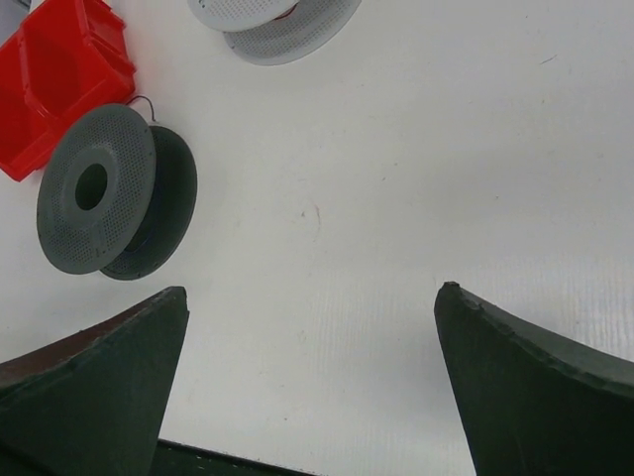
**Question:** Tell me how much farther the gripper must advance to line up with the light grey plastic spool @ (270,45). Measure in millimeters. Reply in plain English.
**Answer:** The forward offset of the light grey plastic spool @ (270,45) from the gripper's fingertips along the tool axis is 383 millimeters.

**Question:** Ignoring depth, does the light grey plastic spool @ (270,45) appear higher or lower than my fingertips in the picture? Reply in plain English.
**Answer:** The light grey plastic spool @ (270,45) is higher in the picture.

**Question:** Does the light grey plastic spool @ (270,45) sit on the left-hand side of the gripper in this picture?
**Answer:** yes

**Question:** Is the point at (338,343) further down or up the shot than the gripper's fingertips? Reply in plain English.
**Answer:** The point at (338,343) is further down in the shot.

